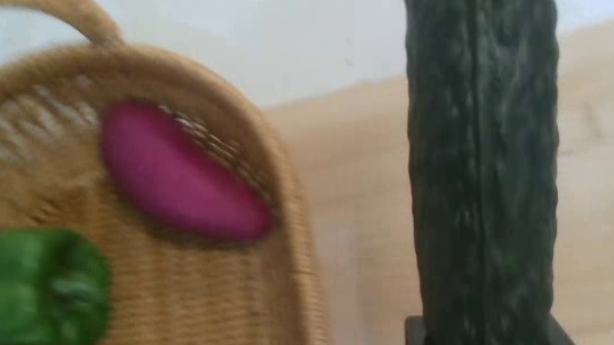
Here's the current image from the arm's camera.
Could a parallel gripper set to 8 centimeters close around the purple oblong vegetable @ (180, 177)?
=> Yes.
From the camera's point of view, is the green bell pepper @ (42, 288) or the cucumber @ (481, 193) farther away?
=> The green bell pepper.
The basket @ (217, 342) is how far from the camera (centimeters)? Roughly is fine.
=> Approximately 37 centimeters.
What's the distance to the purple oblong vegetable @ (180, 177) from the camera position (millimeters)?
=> Approximately 362 millimeters.
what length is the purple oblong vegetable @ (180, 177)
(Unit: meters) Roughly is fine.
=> Approximately 0.11 meters.
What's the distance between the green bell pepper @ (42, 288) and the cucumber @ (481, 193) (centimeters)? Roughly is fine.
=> Approximately 27 centimeters.
